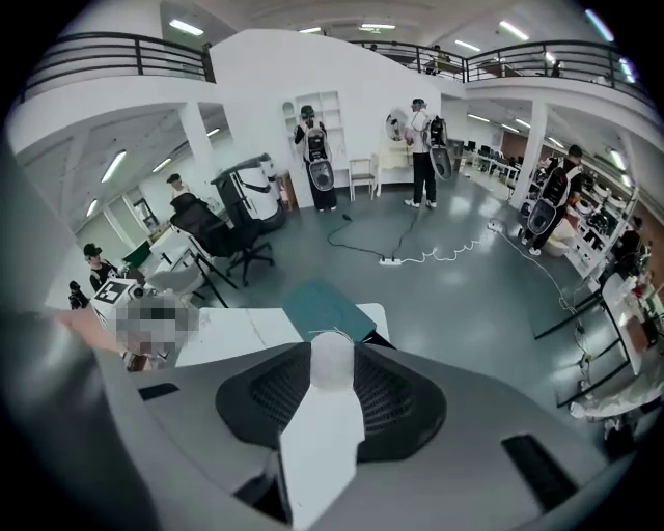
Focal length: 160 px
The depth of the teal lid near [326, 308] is 0.39 m.
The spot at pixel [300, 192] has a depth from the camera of 2.59 m.
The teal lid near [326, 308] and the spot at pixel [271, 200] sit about 2.28 m from each other.
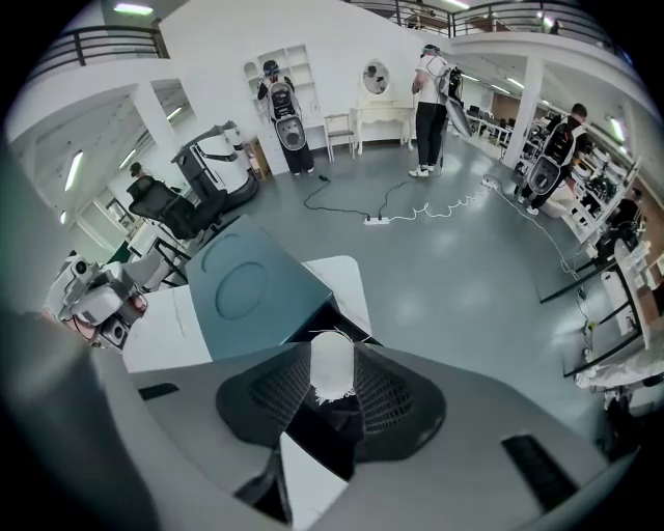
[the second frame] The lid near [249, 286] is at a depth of 0.18 m.
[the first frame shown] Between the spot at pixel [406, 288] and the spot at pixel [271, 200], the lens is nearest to the spot at pixel [406, 288].
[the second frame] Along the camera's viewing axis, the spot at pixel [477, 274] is 0.93 m out.
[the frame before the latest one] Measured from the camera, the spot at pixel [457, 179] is 3.28 m away.
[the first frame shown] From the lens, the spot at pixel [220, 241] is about 1.25 m away.
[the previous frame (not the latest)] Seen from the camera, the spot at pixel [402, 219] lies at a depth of 2.08 m.
